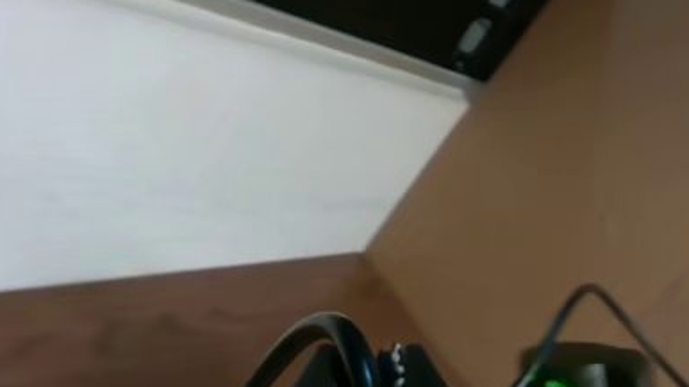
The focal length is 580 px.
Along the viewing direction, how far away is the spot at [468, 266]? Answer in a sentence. Measured from the camera, the spot at [468, 266] is 0.985 m away.
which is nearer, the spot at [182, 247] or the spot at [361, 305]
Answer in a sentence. Looking at the spot at [182, 247] and the spot at [361, 305], the camera sits closer to the spot at [182, 247].
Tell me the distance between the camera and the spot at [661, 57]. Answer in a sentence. The z-distance from the camera to the spot at [661, 57] is 0.783 m.
